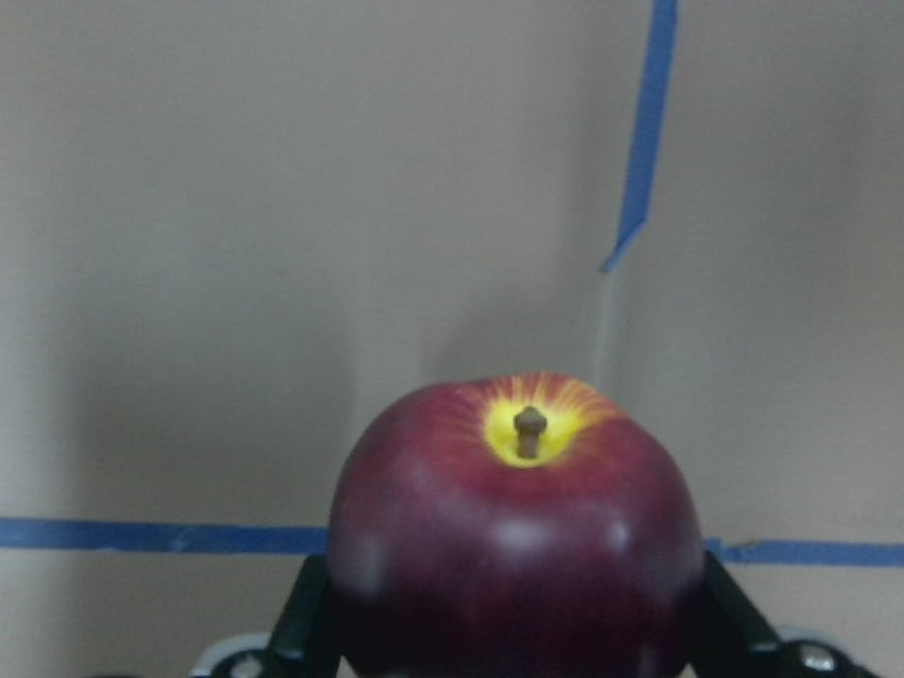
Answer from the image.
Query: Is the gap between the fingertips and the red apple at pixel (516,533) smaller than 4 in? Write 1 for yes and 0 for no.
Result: 1
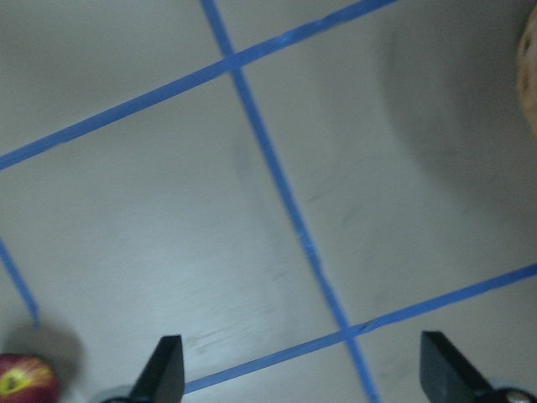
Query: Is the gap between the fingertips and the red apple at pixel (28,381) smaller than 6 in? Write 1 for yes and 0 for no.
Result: 0
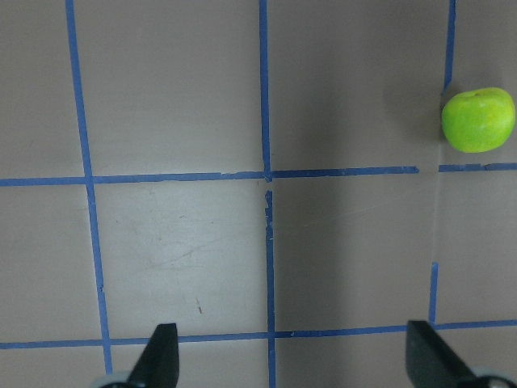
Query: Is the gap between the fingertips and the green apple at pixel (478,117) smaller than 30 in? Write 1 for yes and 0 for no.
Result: 1
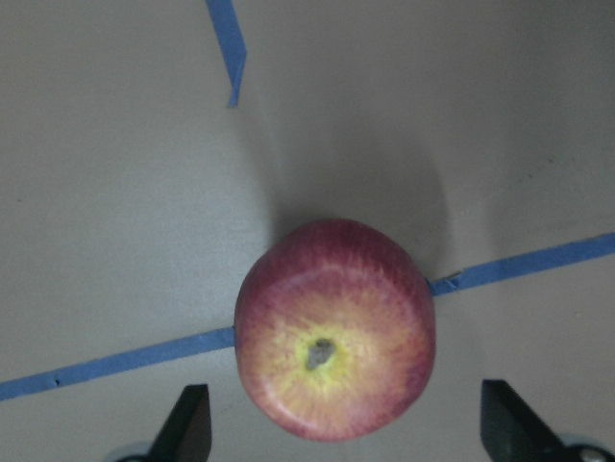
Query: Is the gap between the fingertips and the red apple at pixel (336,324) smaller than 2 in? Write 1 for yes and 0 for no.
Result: 1
